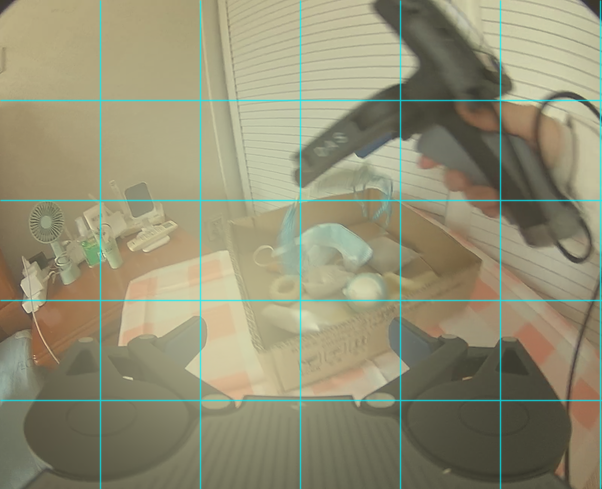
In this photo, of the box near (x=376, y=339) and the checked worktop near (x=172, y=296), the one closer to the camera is the box.
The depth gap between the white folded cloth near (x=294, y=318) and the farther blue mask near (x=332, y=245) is 127 mm.
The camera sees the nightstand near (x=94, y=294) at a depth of 488 mm.
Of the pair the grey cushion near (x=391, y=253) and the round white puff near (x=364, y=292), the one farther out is the grey cushion.
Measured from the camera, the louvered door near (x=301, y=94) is 646 mm away.
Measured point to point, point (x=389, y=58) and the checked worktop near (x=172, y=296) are 585 mm apart.
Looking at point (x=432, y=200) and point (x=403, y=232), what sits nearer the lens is point (x=403, y=232).
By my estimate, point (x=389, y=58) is 434 mm from the camera.
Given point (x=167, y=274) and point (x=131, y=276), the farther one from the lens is point (x=131, y=276).
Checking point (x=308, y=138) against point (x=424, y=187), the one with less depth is point (x=424, y=187).
